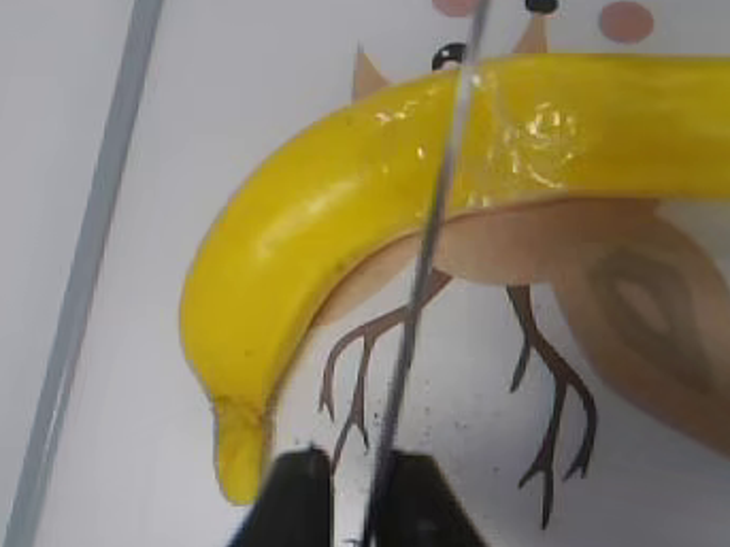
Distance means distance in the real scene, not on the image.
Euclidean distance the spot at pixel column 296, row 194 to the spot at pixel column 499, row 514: 9.1 centimetres.
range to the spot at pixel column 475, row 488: 25.6 centimetres.
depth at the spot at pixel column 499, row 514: 25.4 centimetres.
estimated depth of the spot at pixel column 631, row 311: 25.4 centimetres.
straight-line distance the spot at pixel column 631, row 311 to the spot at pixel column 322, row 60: 10.2 centimetres.
